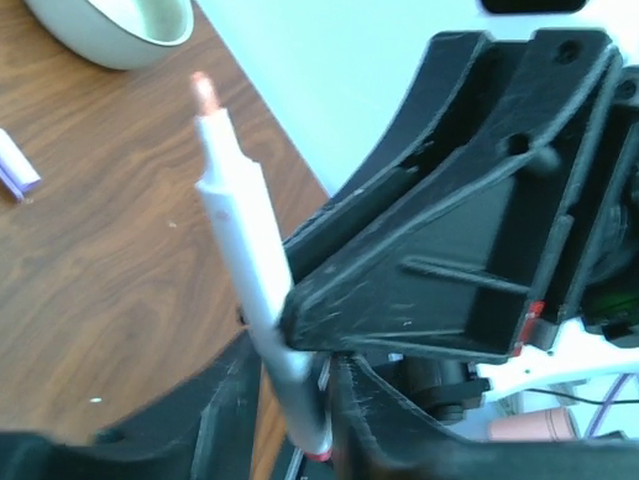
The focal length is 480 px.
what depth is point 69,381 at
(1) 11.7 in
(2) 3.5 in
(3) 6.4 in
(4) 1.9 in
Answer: 1
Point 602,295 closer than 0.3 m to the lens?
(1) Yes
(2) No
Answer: 1
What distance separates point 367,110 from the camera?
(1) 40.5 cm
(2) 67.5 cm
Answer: 2
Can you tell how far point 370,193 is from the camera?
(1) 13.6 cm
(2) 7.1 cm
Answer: 1
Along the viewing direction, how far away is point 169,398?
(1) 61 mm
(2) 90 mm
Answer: 2
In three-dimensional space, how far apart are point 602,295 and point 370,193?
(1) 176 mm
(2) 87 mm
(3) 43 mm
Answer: 1
